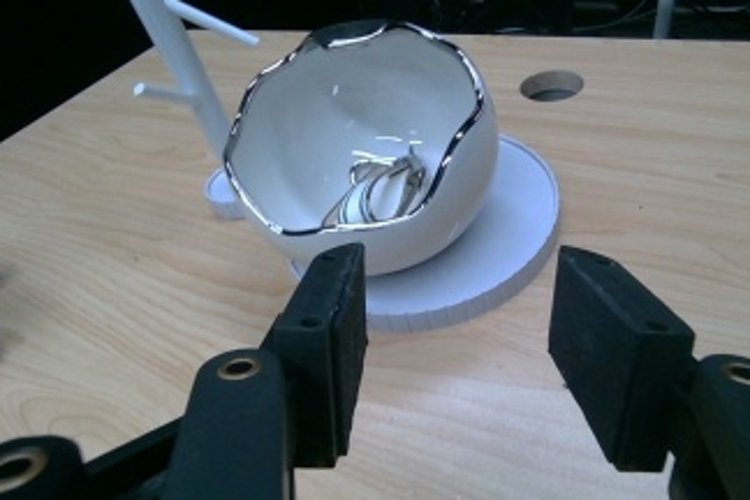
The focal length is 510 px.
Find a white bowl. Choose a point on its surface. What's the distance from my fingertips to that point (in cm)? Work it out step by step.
Where the fingertips would meet: pixel (457, 297), depth: about 11.2 cm
White bowl: pixel (362, 146), depth: about 31.0 cm
Ahead = object depth - fingertip depth = 31.0 - 11.2 = 19.8 cm
Right of the fingertips: about -4.3 cm
Down from the fingertips: about -8.1 cm
Straight-line distance = sqrt(ahead^2 + right^2 + down^2) = sqrt(19.8^2 + (-4.3)^2 + (-8.1)^2) = 21.8 cm
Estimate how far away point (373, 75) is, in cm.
28.5
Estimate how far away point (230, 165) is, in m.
0.24
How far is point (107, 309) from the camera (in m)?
0.32
